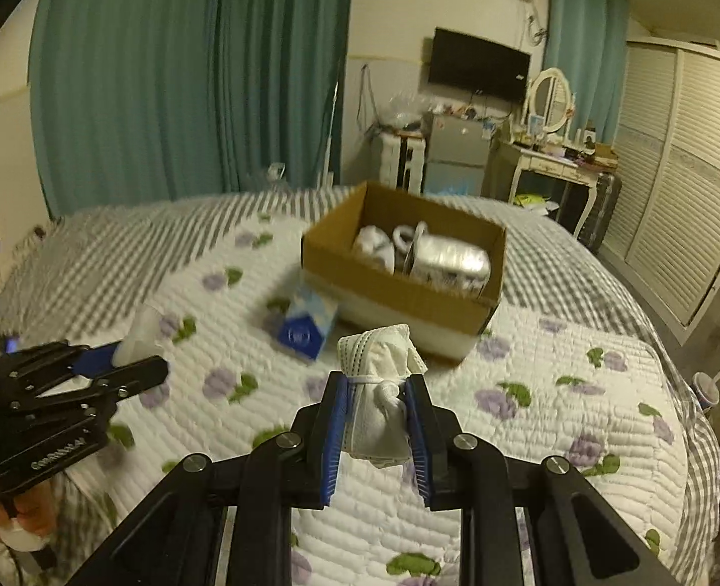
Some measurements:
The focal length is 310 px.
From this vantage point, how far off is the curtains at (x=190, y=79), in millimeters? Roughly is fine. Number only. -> 1301
